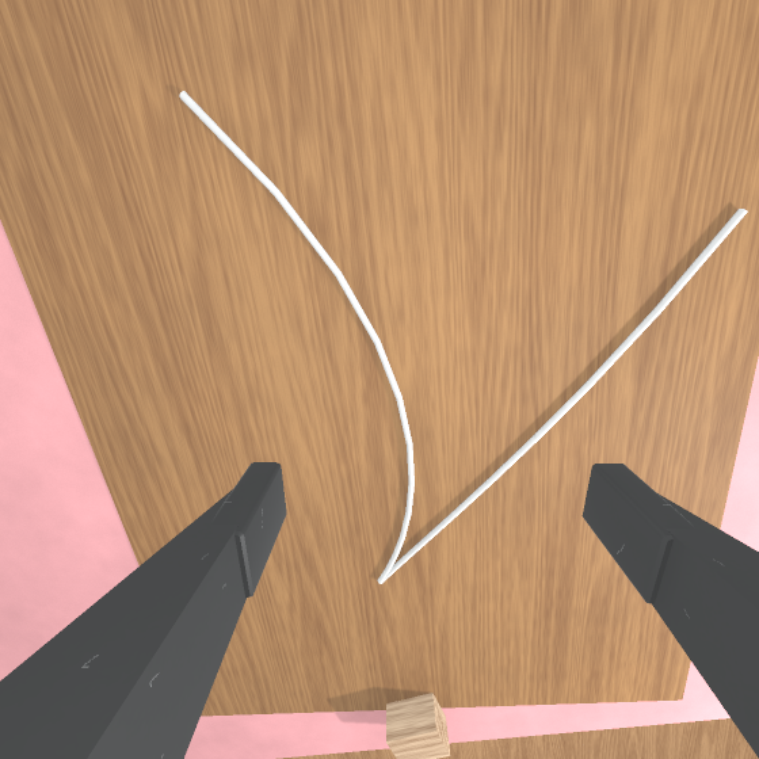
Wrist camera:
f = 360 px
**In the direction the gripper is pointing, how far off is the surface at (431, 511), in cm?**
Roughly 11.8 cm.

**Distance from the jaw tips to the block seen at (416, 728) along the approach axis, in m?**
Roughly 0.097 m.

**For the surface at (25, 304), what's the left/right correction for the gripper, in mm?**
Left by 210 mm.

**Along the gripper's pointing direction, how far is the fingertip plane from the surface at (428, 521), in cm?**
Roughly 11.8 cm.

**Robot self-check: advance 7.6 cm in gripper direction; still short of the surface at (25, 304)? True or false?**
True.

